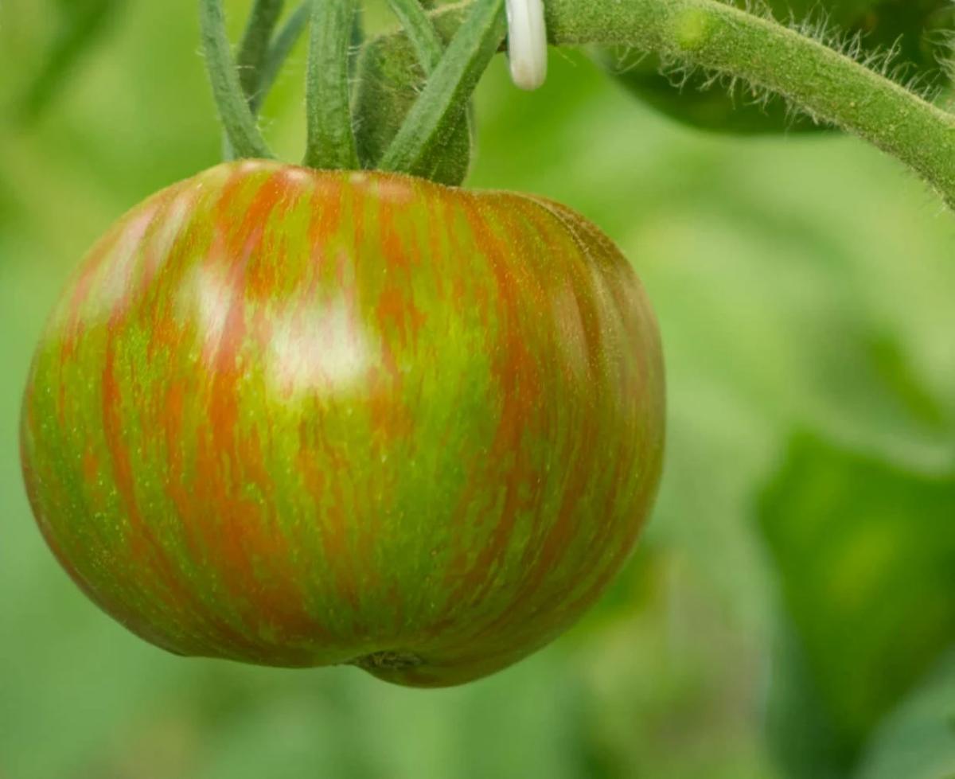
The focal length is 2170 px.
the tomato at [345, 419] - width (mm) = 79
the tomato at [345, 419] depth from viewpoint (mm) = 262
